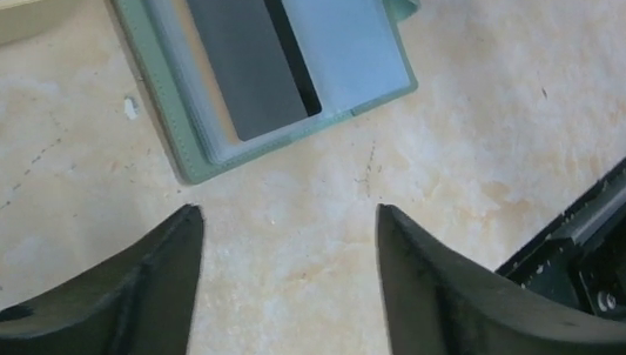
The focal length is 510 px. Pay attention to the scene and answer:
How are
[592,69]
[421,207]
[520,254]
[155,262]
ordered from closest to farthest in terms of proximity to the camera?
[155,262] → [421,207] → [520,254] → [592,69]

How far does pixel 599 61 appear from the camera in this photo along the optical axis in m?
0.46

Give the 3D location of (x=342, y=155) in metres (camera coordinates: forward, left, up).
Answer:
(0.271, -0.015, 0.012)

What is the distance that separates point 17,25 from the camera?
0.543 feet

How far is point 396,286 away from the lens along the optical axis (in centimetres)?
12.3

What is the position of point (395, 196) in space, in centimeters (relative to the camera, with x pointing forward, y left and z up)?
(28.9, -4.6, -1.1)

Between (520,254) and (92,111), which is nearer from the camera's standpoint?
(92,111)

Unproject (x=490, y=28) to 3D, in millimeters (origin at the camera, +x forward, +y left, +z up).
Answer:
(366, -127, 107)

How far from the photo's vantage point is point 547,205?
0.38m

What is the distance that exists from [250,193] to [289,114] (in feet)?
0.13

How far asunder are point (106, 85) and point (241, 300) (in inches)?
4.30

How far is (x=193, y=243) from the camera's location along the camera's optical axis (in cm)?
13.4

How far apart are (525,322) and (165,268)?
0.222 feet

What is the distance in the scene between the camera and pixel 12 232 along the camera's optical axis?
0.18m

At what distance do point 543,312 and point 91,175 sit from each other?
17.1 centimetres

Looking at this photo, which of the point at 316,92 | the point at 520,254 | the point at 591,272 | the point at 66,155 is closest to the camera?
the point at 66,155

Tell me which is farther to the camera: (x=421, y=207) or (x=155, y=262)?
(x=421, y=207)

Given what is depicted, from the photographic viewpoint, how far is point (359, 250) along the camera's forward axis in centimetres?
27.0

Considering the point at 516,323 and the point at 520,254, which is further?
the point at 520,254

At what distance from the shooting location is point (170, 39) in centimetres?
20.6

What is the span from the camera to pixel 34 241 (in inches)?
7.14

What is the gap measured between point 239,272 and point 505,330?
0.17 meters

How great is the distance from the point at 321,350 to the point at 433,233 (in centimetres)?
10.1
